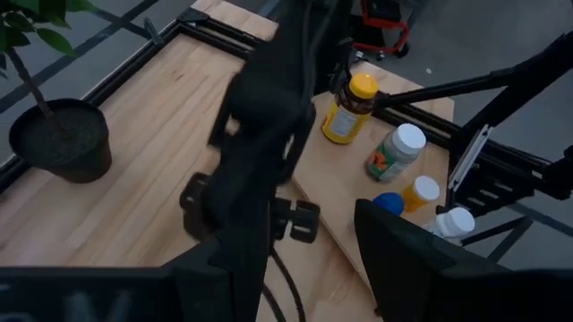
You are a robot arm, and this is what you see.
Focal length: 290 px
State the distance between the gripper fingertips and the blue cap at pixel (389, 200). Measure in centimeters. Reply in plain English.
Straight-line range from the fingertips to the blue cap at pixel (389, 200): 33.6 cm.
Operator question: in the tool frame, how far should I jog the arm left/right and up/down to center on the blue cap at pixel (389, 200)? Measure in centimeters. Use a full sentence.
In the gripper frame, pointing the fingers straight at the blue cap at pixel (389, 200) calls for a shift of 13.3 cm right and 13.6 cm down.
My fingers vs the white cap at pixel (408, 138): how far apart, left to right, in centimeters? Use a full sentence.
Compared with the fingertips, the white cap at pixel (408, 138) sits off to the side by 18.0 cm right.
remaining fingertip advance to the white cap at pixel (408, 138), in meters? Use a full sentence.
Looking down the gripper's axis, the fingertips are behind the white cap at pixel (408, 138) by 0.351 m.
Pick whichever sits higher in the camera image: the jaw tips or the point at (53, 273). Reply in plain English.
The jaw tips are higher in the camera image.
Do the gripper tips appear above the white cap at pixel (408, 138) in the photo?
No.
